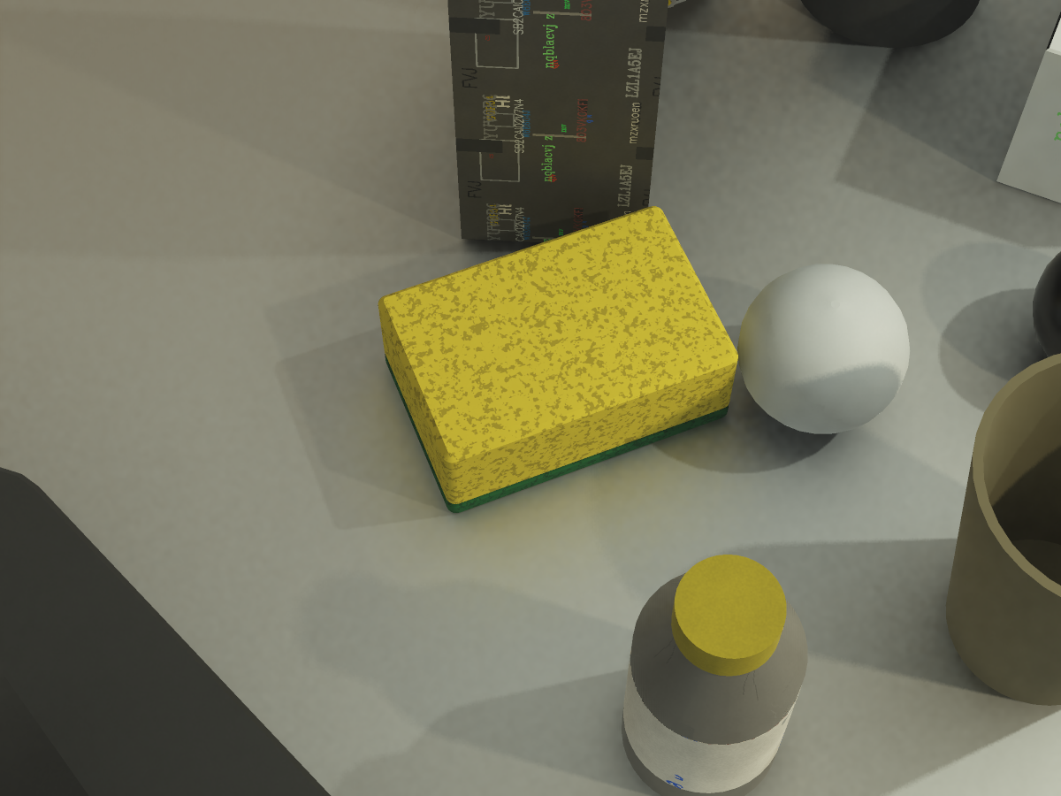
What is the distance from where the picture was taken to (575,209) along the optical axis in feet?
2.14

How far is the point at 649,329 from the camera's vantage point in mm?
608

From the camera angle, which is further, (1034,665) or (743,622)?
(1034,665)

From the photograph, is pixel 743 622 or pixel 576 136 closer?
pixel 743 622

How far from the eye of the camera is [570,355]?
1.980ft

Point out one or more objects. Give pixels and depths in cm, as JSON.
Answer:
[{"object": "sponge", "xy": [556, 357], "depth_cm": 60.3}]

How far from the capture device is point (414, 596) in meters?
0.61

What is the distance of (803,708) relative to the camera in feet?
1.93

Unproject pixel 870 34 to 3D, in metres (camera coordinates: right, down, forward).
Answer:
(0.131, -0.140, 0.712)

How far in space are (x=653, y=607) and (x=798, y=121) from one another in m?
0.25

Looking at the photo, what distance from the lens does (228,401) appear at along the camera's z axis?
64.1 cm

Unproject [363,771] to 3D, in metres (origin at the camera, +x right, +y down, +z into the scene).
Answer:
(-0.052, 0.116, 0.577)

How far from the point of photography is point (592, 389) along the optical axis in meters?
0.60

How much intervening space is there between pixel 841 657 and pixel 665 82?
238mm

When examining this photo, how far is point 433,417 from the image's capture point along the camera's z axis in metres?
0.59

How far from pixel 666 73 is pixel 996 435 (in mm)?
234

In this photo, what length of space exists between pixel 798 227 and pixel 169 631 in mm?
267
